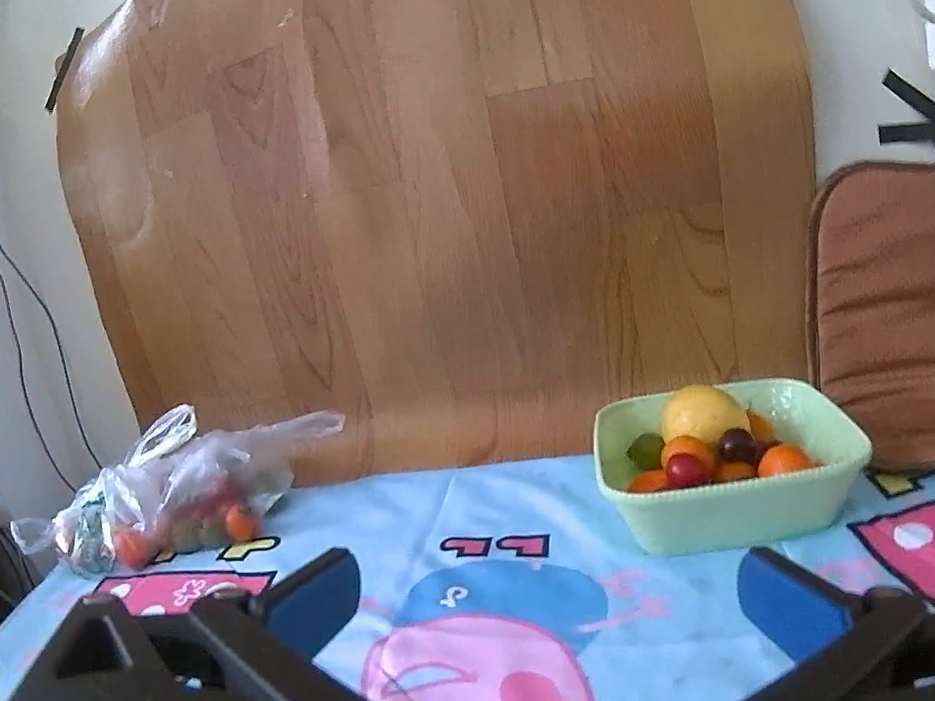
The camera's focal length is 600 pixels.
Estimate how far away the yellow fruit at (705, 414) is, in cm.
44.0
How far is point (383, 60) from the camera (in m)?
0.440
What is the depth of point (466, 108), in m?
0.453
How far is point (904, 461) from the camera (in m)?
0.388
